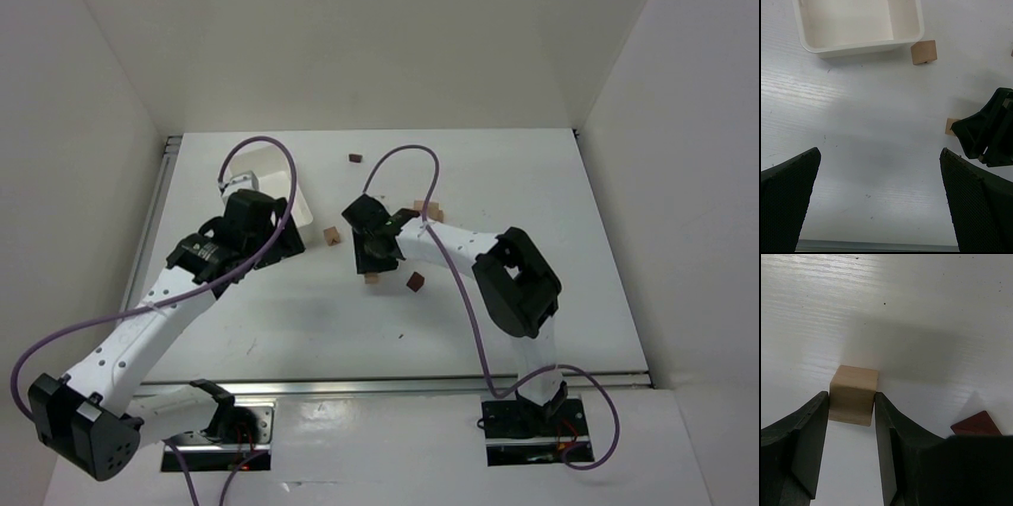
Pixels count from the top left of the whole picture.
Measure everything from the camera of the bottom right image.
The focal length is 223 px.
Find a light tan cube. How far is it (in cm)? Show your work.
Pixel: (853, 394)
Opposite edges: (847, 423), (856, 367)
Size in pixels = √((856 - 847)² + (423 - 367)²) = 57 px
Real size ≈ 4.0 cm
Distance from the camera = focal length × real size / size in pixels = 223 × 4.0 / 57 = 15.6 cm
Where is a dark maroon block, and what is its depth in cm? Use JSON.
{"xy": [976, 423], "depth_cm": 16.3}
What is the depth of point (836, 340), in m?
0.160
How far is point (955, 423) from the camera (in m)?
0.174
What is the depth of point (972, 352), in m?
0.150
